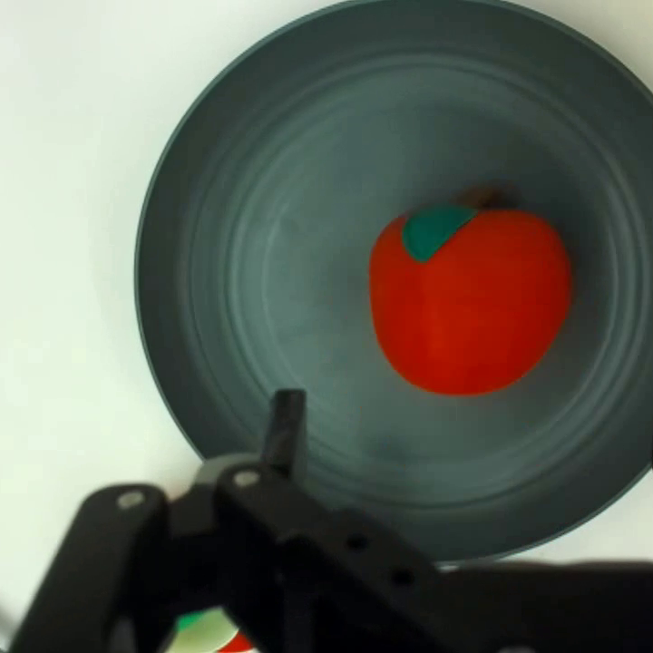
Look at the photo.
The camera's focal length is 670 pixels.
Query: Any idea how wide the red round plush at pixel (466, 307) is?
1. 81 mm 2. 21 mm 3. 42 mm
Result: 1
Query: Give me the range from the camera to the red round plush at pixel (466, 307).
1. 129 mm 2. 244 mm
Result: 2
